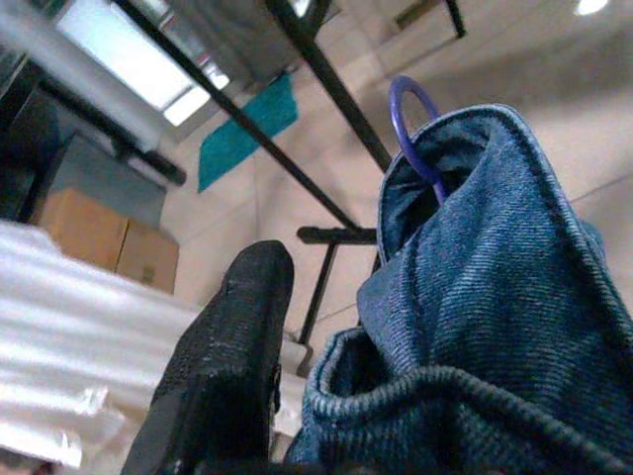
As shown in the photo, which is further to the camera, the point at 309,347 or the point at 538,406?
the point at 309,347

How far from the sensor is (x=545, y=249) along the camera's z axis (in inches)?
3.04

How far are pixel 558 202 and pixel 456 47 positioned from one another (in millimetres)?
1121

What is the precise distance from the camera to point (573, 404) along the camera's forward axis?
6.4 centimetres

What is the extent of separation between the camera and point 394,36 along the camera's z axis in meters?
1.225

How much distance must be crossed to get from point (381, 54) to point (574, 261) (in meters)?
1.286

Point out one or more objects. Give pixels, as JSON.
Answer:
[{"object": "purple hanger", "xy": [400, 120]}]

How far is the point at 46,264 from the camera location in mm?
471

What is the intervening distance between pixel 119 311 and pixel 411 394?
52.2 cm

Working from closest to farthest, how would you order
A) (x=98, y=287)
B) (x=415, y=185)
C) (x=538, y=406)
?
(x=538, y=406) → (x=415, y=185) → (x=98, y=287)

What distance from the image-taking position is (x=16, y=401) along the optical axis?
0.333m

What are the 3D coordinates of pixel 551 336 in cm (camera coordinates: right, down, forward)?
(4.0, 1.7, 6.9)

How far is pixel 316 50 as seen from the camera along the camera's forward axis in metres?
0.564

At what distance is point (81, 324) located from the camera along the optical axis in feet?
1.472

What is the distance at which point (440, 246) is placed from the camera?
93 millimetres

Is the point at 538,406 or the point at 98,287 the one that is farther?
the point at 98,287

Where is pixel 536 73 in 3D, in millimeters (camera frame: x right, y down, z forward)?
(478, -358, 874)

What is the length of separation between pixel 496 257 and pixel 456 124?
0.073 meters
